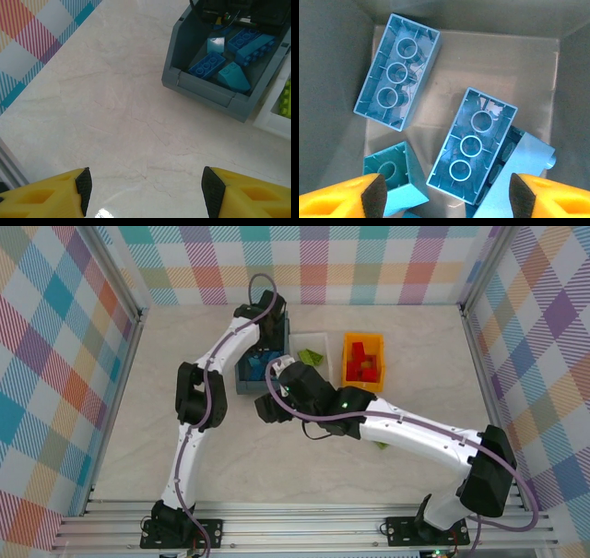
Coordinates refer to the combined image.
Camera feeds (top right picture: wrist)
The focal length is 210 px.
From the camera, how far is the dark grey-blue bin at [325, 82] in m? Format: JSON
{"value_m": 0.099}
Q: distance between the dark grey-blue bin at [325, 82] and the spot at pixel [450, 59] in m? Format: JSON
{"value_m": 0.080}
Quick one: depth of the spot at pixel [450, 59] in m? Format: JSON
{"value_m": 0.147}
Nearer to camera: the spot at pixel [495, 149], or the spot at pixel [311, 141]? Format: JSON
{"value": "spot at pixel [311, 141]"}
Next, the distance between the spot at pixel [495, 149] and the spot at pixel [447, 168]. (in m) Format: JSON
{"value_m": 0.032}
